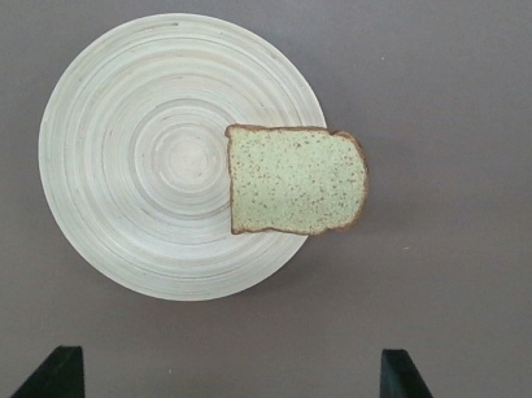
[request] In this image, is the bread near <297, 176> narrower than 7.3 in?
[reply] Yes.
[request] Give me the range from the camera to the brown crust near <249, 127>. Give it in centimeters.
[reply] 52.0 cm.
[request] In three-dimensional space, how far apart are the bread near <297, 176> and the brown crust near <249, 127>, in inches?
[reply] 2.8 in.
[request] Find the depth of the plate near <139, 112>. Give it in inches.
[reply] 21.0 in.
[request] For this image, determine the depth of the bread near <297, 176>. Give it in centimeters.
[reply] 50.7 cm.
